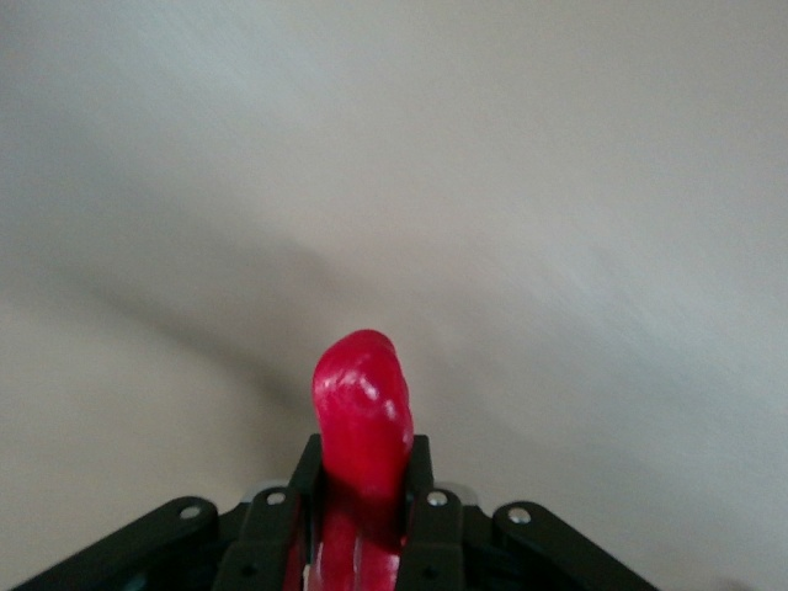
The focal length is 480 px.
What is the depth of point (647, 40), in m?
0.193
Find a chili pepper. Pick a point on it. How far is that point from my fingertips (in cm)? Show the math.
Where the fingertips would meet: at (367, 481), depth ≈ 16.4 cm
Chili pepper: at (360, 388), depth ≈ 12.3 cm
Ahead = object depth − fingertip depth = 12.3 − 16.4 = -4.1 cm
Right of the fingertips ≈ 0.1 cm
Down from the fingertips ≈ -4.0 cm
Straight-line distance = √(ahead² + right² + down²) = √((-4.1)² + 0.1² + (-4.0)²) = 5.7 cm
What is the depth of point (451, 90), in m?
0.195
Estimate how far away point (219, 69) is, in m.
0.191
